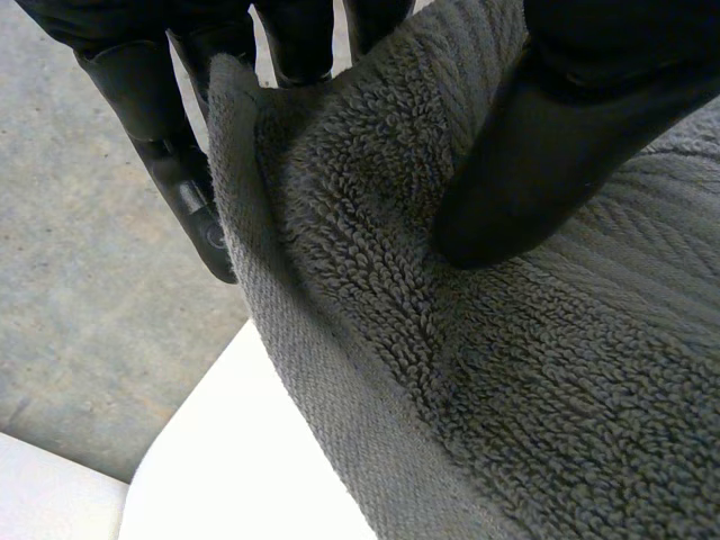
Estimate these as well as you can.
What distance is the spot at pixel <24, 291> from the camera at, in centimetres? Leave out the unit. 44.0
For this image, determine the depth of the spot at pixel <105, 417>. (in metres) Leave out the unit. 0.492
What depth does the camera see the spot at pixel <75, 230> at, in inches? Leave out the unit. 17.5
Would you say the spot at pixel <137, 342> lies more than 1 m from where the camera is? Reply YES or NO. NO
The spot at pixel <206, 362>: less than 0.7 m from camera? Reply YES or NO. YES
